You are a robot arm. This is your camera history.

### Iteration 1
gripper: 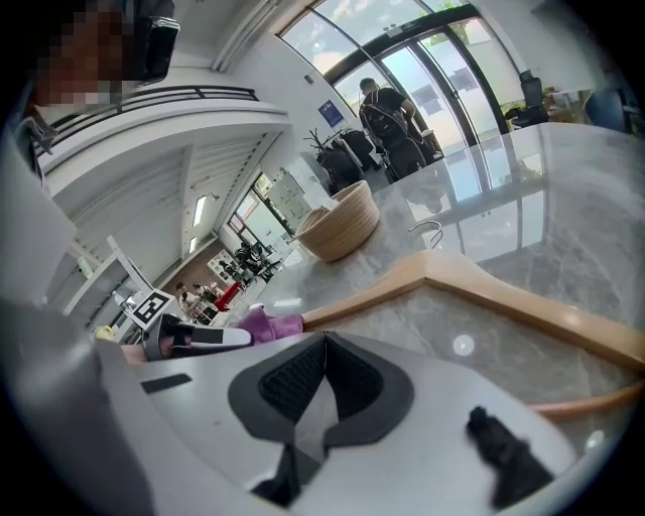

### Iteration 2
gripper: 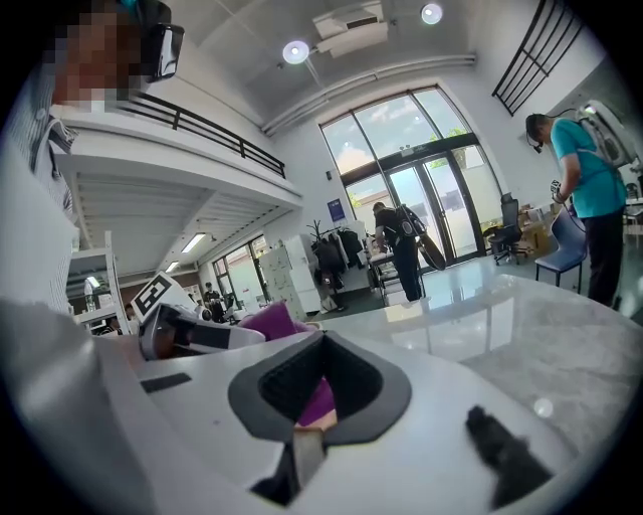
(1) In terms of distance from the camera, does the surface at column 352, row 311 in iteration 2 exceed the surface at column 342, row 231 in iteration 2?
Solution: No
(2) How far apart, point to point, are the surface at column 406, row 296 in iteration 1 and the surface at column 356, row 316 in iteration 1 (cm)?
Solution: As the crow flies, the surface at column 406, row 296 in iteration 1 to the surface at column 356, row 316 in iteration 1 is 6.4 cm.
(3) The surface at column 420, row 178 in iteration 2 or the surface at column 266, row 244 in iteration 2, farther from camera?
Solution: Of the surface at column 420, row 178 in iteration 2 and the surface at column 266, row 244 in iteration 2, the more remote from the camera is the surface at column 266, row 244 in iteration 2.
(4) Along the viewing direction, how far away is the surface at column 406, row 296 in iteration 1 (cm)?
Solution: From the lens, the surface at column 406, row 296 in iteration 1 is about 15.5 cm away.
